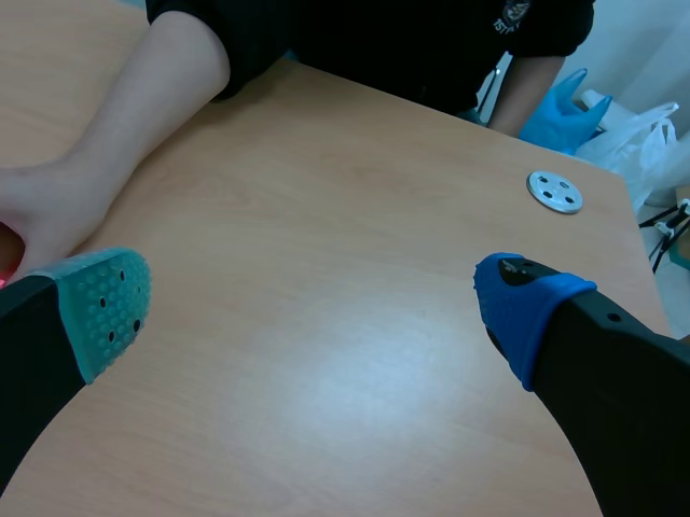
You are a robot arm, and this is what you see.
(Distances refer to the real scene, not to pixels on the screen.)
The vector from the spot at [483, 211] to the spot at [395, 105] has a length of 20.4 cm.
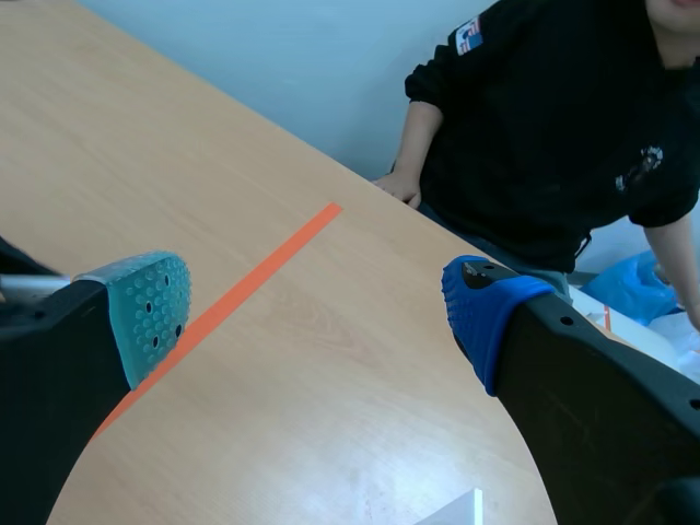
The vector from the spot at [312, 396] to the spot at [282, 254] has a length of 17.7 cm.
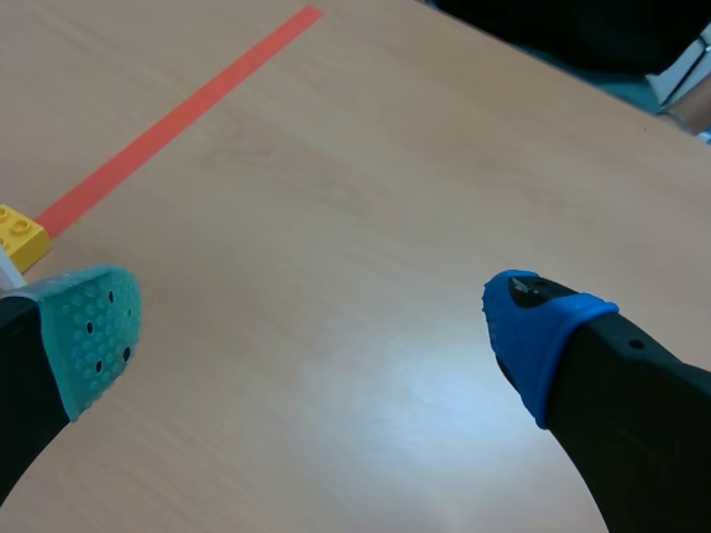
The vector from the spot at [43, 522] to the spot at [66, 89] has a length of 29.9 cm.
